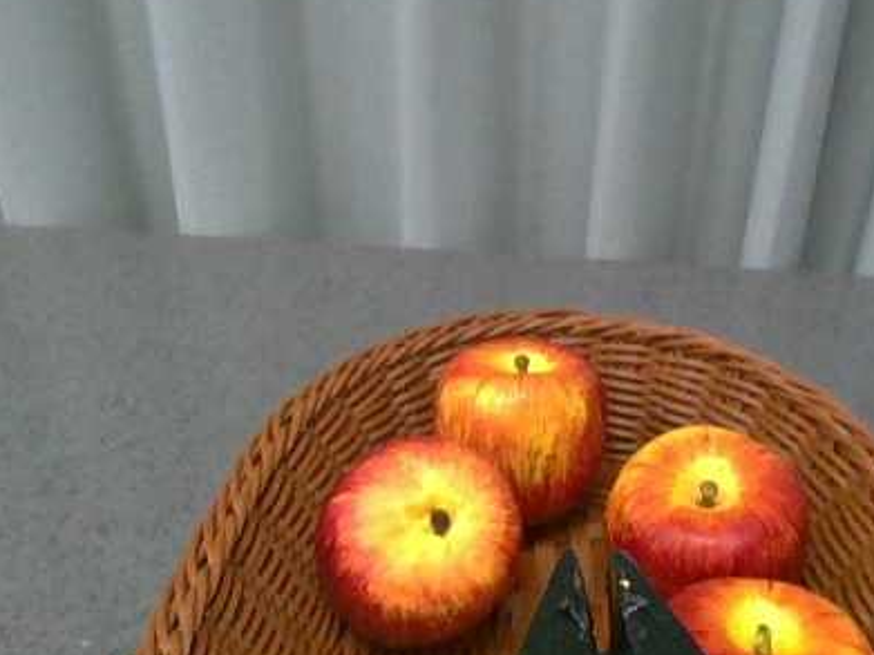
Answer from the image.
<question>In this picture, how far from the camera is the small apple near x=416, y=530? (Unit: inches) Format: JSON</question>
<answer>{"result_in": 10.9}</answer>
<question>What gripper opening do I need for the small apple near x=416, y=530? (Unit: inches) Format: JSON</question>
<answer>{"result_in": 2.6}</answer>
